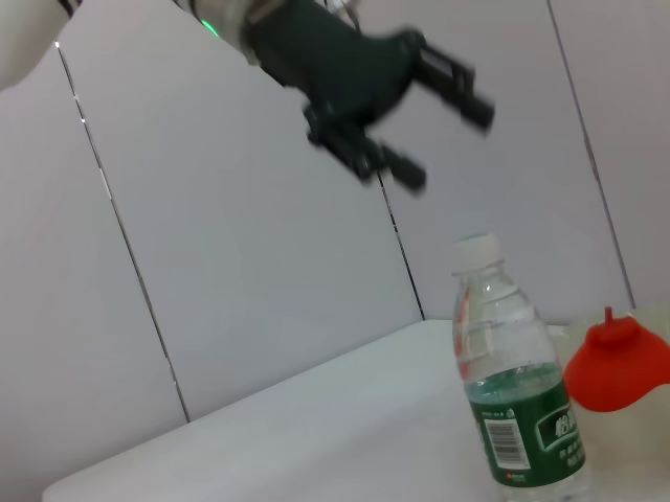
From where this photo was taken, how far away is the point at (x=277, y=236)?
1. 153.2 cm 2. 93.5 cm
2
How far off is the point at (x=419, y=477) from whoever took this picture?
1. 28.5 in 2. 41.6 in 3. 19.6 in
3
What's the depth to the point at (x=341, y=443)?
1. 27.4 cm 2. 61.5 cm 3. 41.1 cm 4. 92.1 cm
2
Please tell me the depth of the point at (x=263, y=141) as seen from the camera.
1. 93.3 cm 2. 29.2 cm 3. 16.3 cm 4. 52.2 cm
1
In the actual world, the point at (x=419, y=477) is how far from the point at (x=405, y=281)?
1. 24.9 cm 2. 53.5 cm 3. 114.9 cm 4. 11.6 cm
2
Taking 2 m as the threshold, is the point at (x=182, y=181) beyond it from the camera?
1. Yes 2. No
2
